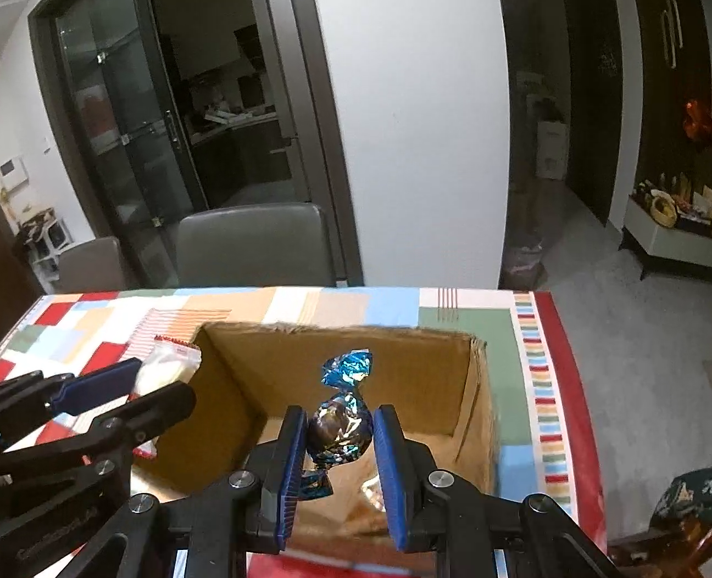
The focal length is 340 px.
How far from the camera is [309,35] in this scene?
91.7cm

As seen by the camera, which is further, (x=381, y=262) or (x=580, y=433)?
(x=381, y=262)

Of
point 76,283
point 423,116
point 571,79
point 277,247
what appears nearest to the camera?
point 277,247

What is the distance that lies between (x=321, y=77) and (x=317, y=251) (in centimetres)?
79.1

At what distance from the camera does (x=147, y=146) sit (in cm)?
134.9

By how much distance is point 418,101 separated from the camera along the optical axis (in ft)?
3.331

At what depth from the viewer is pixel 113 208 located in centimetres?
160.9

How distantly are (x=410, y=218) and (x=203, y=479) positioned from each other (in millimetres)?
1195

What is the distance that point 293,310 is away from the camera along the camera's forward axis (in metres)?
0.526

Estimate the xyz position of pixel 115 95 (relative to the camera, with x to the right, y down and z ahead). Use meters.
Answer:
(-1.173, -1.019, 1.171)

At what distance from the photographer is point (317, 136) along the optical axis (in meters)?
1.238

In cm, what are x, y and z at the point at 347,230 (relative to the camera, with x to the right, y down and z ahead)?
(-3.4, -24.4, 138.9)

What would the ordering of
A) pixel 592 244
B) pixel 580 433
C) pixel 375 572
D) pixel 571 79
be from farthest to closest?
pixel 571 79
pixel 592 244
pixel 580 433
pixel 375 572

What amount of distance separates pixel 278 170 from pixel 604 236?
3.021 metres

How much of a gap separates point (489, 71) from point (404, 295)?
0.911 metres

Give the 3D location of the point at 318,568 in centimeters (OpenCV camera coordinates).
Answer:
(-3.1, 24.8, 22.4)

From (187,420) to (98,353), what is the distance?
1.443 ft

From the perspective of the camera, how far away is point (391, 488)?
7.6 centimetres

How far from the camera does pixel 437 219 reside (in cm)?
128.5

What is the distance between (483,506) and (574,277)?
6.576 feet

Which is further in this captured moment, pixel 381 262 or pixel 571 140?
pixel 571 140

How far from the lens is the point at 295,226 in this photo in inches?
23.96
